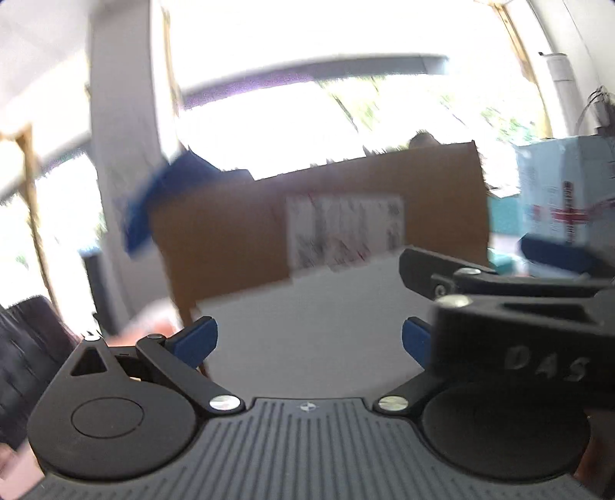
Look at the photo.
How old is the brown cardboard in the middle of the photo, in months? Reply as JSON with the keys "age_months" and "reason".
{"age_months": null, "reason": "The age of the cardboard can't be told from a photo."}
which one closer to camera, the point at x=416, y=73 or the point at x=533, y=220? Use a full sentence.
In the depth comparison of the point at x=416, y=73 and the point at x=533, y=220, the closer one is the point at x=533, y=220.
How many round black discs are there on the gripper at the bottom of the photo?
There are two round black discs on the gripper.
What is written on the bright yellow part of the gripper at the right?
The part of the gripper at the right is black, not yellow, and it has "04" on it.
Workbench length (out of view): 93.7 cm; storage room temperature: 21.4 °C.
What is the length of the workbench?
93.7 cm
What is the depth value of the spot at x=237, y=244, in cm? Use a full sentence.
The depth of the spot at x=237, y=244 is 30.2 cm.
